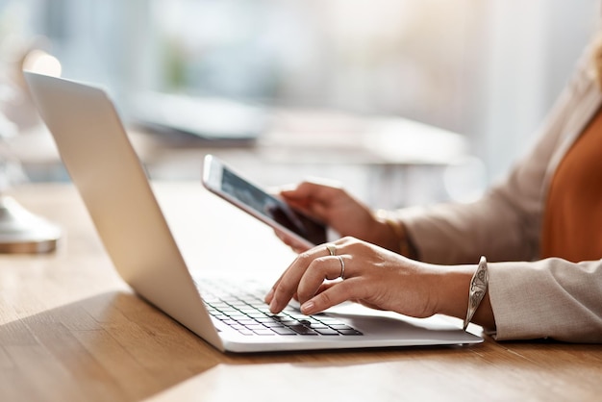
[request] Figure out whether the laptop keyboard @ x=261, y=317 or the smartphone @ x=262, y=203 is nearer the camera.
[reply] the laptop keyboard
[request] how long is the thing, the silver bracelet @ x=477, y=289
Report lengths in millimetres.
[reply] 58 millimetres
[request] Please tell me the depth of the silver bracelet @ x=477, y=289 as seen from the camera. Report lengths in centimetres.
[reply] 109.6 centimetres
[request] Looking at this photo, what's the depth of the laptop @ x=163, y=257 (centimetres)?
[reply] 104.8 centimetres
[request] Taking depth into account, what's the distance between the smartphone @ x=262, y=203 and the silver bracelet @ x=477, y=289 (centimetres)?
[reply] 24.6 centimetres
